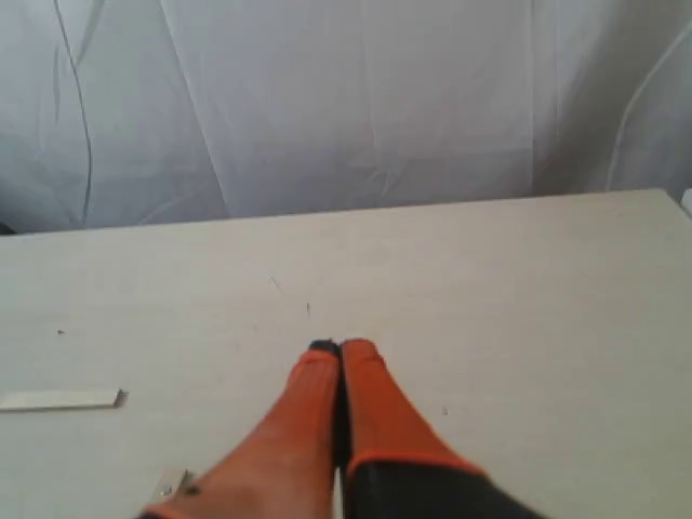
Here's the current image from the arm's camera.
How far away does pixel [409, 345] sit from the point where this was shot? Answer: 50.6 cm.
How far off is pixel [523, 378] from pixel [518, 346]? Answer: 3.7 cm.
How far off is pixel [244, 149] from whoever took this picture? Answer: 78.7 cm.
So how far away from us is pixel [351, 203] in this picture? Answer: 83.0 cm.
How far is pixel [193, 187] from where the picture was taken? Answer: 83.6 cm.
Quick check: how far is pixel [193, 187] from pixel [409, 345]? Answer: 48.0 cm.
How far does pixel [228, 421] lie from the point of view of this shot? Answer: 45.8 cm.
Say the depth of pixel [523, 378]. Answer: 46.2 cm.
